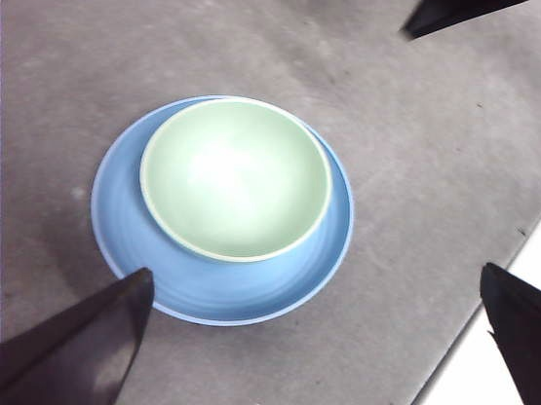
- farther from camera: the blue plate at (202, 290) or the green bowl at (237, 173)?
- Looks like the green bowl.
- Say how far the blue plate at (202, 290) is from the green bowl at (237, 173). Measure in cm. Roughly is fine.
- The distance is about 10 cm.
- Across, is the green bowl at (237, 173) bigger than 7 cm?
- yes
